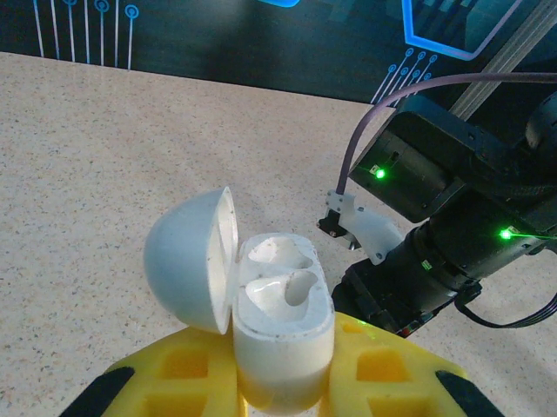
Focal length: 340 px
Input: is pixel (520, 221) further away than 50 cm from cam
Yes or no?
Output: no
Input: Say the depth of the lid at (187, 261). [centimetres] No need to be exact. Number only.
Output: 6
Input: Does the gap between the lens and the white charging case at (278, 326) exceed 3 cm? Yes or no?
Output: yes
